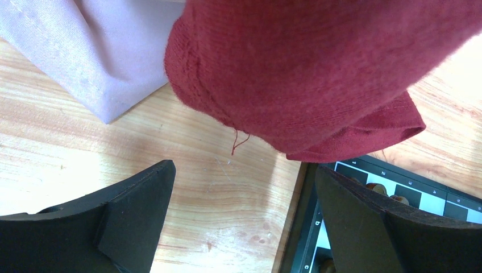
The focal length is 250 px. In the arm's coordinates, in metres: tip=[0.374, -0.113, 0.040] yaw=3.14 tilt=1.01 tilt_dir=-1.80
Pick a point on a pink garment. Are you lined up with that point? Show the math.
Pink garment: at (92, 42)
Spot straight below the gripper: (231, 168)
Error right in the picture: about -0.086 m
Error up in the picture: about 0.066 m
Picture right, in the arm's axes = (cos(yaw), sin(yaw)) = (cos(3.14), sin(3.14)) = (-1.000, 0.002)
Picture up, in the arm's axes = (-sin(yaw), cos(yaw)) = (-0.002, -1.000)
Move = error right * picture right + error up * picture up = -0.086 * (-1.000, 0.002) + 0.066 * (-0.002, -1.000) = (0.086, -0.066) m
Goal = tip + move = (0.374, -0.113) + (0.086, -0.066) = (0.460, -0.179) m
Distance to move = sqrt(0.086^2 + (-0.066)^2) = 0.108 m
Lined up (within 0.02 m)? 0.108 >= 0.02, so no
